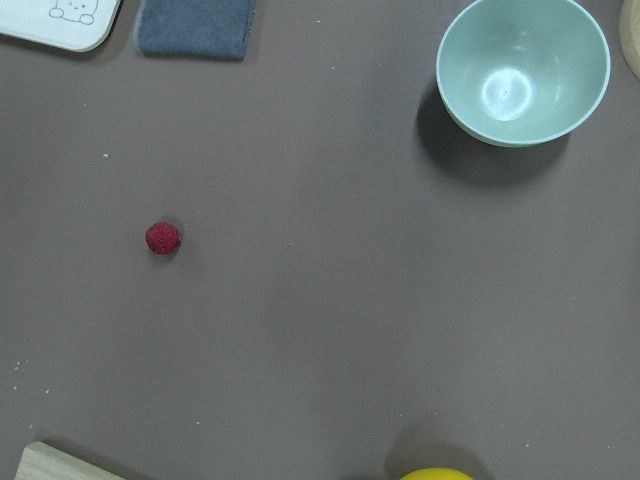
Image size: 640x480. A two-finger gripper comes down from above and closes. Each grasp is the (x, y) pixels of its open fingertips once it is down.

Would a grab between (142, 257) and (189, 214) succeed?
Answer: Yes

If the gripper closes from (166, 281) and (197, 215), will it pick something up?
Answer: No

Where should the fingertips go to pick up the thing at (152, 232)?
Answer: [[161, 264], [174, 214]]

